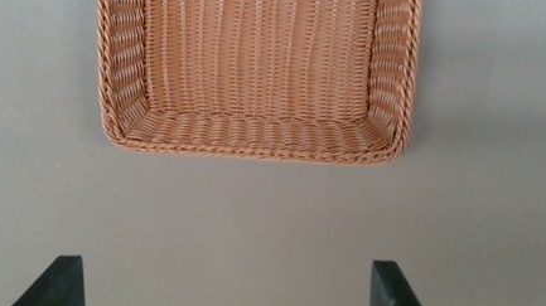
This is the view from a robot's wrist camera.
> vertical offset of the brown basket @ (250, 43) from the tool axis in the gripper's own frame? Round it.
0.10 m up
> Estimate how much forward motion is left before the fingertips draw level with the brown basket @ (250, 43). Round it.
~0.43 m
